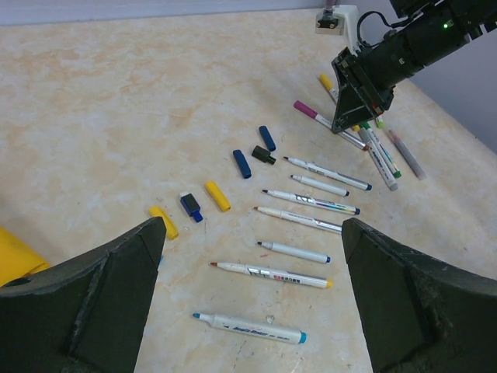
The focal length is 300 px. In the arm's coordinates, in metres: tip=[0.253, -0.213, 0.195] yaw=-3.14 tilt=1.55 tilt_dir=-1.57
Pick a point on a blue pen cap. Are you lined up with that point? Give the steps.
Blue pen cap: at (241, 159)
Going straight down, the gripper lands at: (210, 321)
Gap right in the picture ≈ 0.019 m
Gap up in the picture ≈ 0.201 m
Picture right, in the arm's axes = (cos(yaw), sin(yaw)) = (cos(-3.14), sin(-3.14)) = (-1.000, -0.002)
Picture up, in the arm's axes = (-sin(yaw), cos(yaw)) = (0.002, -1.000)
Move = gap right * picture right + gap up * picture up = 0.019 * (-1.000, -0.002) + 0.201 * (0.002, -1.000) = (-0.019, -0.201) m
Goal = tip + move = (0.253, -0.213) + (-0.019, -0.201) = (0.234, -0.414) m
Length of the move = sqrt((-0.019)^2 + (-0.201)^2) = 0.202 m
Lined up (within 0.02 m)? 0.202 >= 0.02, so no
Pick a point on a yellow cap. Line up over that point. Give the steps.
Yellow cap: at (213, 189)
Going straight down, the gripper lands at: (210, 321)
Gap right in the picture ≈ -0.013 m
Gap up in the picture ≈ 0.146 m
Picture right, in the arm's axes = (cos(yaw), sin(yaw)) = (cos(-3.14), sin(-3.14)) = (-1.000, -0.002)
Picture up, in the arm's axes = (-sin(yaw), cos(yaw)) = (0.002, -1.000)
Move = gap right * picture right + gap up * picture up = -0.013 * (-1.000, -0.002) + 0.146 * (0.002, -1.000) = (0.013, -0.146) m
Goal = tip + move = (0.253, -0.213) + (0.013, -0.146) = (0.266, -0.359) m
Length of the move = sqrt(0.013^2 + (-0.146)^2) = 0.147 m
Lined up before moving (within 0.02 m)? 0.147 >= 0.02, so no
